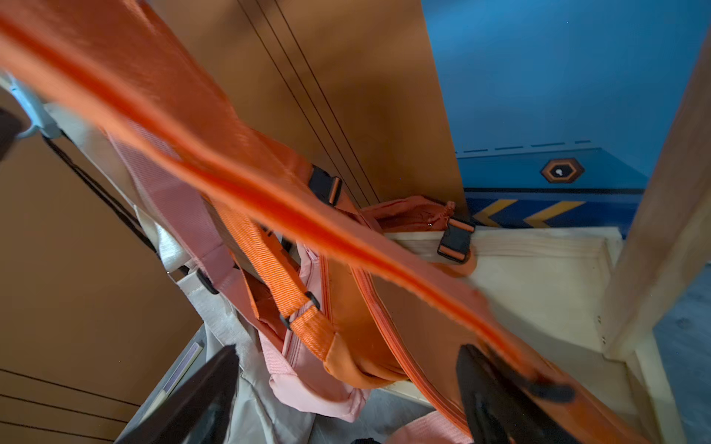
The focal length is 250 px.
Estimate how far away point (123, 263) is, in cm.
58.5
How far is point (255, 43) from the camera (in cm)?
44.3
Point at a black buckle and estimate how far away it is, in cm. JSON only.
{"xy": [453, 248], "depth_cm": 39.3}
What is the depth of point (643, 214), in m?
0.175
